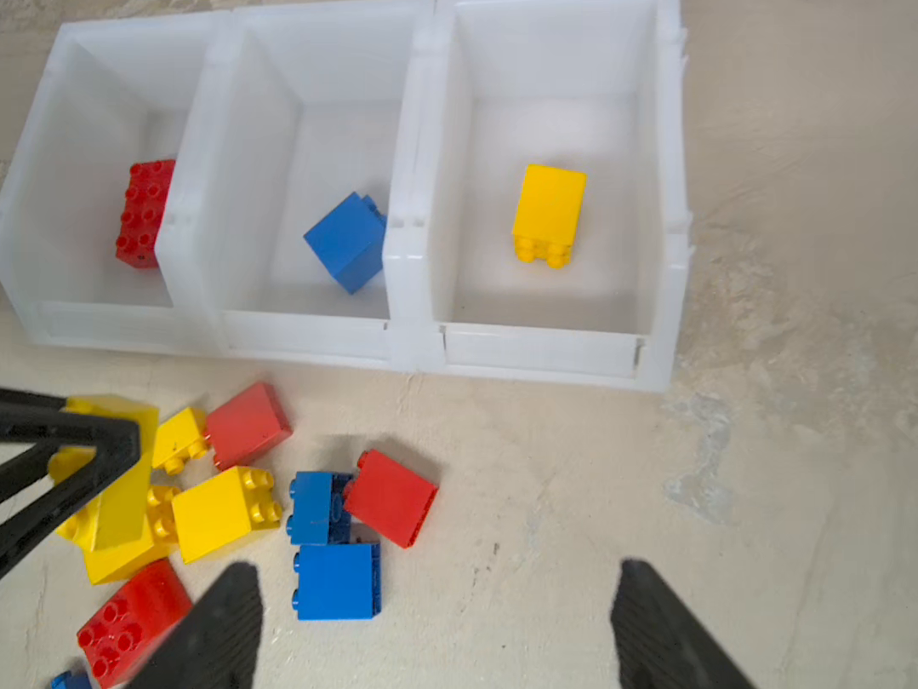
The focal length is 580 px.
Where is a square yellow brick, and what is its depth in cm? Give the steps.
Pixel: (551, 191)
Endpoints: (539, 258), (557, 168)
Size in the image = √((557 − 539)² + (258 − 168)²) = 92 px
Real size ≈ 4.6 cm
Depth = focal length × real size ÷ size in the image = 580 × 4.6 ÷ 92 = 29.0 cm
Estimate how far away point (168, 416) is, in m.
0.348
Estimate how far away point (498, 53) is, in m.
0.324
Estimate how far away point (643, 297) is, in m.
0.282
